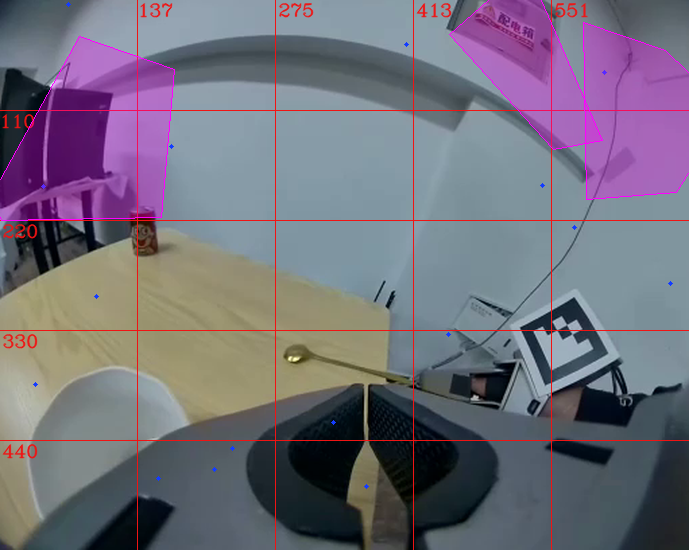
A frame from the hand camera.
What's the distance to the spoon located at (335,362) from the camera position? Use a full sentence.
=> From the viewpoint of this photo, the spoon located at (335,362) is 24.1 centimeters away.
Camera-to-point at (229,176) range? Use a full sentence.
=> The point at (229,176) lies at roughly 89.4 centimeters from the camera.
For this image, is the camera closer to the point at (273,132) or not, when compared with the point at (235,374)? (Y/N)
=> N
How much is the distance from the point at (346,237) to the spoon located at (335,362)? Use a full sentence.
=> The real-world distance between the point at (346,237) and the spoon located at (335,362) is approximately 74.1 centimeters.
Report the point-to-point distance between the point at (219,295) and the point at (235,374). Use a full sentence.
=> The Euclidean distance from the point at (219,295) to the point at (235,374) measures 14.8 centimeters.
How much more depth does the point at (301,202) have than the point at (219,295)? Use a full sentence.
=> Along the depth axis, the point at (301,202) lies beyond the point at (219,295) by 60.5 centimeters.
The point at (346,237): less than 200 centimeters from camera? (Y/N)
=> Y
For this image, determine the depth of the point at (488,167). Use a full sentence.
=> By my estimate, the point at (488,167) is 64.1 centimeters from the camera.
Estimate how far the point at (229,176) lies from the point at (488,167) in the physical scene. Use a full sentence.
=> A string stretched from the point at (488,167) to the point at (229,176) would measure 115.6 centimeters.
